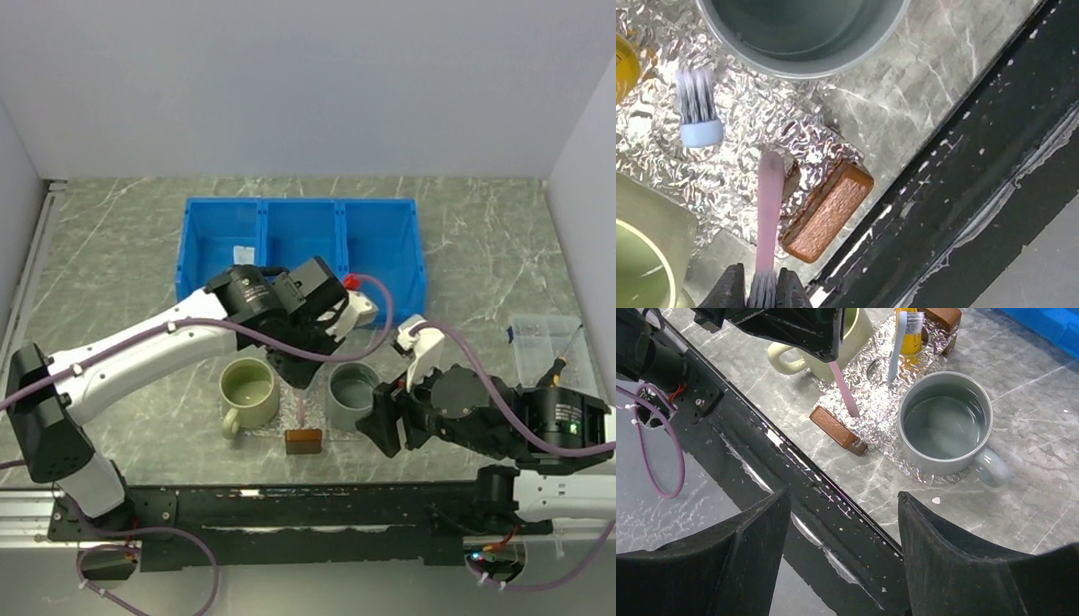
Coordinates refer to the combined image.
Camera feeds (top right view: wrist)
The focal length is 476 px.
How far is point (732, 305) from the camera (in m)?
0.107
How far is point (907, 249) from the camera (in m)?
0.355
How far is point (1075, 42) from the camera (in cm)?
29.6
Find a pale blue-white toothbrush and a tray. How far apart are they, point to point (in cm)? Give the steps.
Pale blue-white toothbrush: at (699, 111), depth ≈ 10.6 cm
Tray: at (734, 171), depth ≈ 24.3 cm
Gap across the image ≈ 0.7 cm
Depth gap = 24.3 - 10.6 = 13.7 cm
Total distance = √(gap across the image² + depth gap²) = √(0.7² + 13.7²) = 13.7 cm
